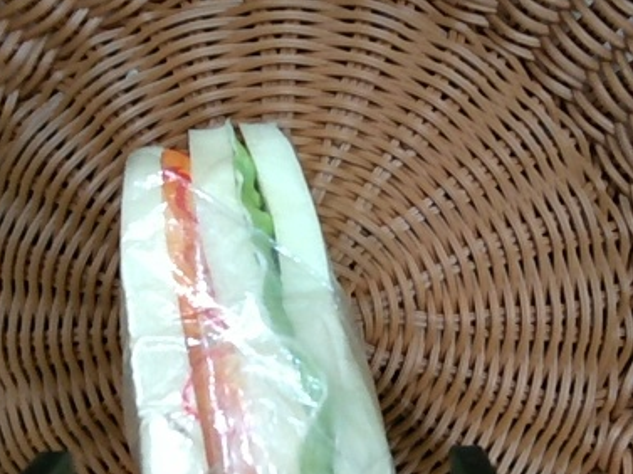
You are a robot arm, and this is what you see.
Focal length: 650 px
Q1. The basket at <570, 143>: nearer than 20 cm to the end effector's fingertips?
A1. Yes.

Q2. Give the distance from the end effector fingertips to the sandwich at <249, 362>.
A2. Roughly 3.5 cm.

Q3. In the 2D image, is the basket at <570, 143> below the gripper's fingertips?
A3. No.

